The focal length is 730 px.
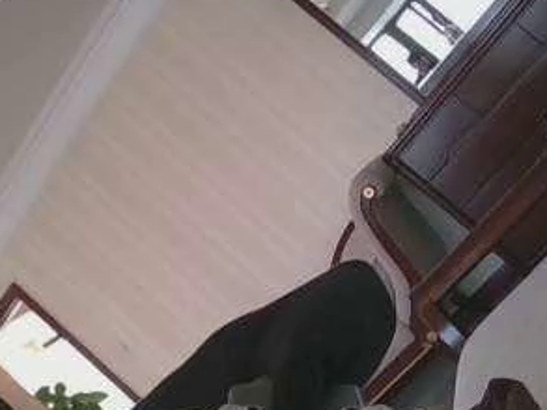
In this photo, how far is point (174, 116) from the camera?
390.1 cm

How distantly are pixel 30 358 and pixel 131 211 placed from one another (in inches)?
49.69

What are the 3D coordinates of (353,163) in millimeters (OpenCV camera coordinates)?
(399, -208, 3688)

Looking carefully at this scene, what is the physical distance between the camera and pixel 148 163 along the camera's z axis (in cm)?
399.2

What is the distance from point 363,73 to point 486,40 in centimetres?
75.3

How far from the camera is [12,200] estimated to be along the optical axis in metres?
4.224

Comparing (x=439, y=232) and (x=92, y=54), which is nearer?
(x=439, y=232)

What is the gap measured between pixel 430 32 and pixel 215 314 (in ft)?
6.047

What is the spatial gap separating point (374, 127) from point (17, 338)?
257.6 centimetres

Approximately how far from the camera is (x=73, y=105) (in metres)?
4.030

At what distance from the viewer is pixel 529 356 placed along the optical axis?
3.987 ft

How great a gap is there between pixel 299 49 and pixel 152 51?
79.7cm

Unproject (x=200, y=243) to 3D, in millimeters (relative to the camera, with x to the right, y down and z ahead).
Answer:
(-400, 211, 3992)

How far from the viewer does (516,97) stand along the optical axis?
2971 millimetres

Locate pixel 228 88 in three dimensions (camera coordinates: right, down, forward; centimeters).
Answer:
(-23.3, -59.9, 379.1)

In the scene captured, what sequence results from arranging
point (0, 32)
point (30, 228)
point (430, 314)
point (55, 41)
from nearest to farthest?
point (430, 314) → point (0, 32) → point (55, 41) → point (30, 228)

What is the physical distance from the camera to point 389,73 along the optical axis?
3.499m

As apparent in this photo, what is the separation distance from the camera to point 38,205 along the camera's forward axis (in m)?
4.228

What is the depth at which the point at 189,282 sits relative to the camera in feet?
13.293

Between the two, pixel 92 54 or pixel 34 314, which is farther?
pixel 34 314

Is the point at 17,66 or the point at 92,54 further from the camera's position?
the point at 92,54

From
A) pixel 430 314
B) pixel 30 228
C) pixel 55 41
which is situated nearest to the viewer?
pixel 430 314

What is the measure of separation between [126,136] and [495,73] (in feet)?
6.521
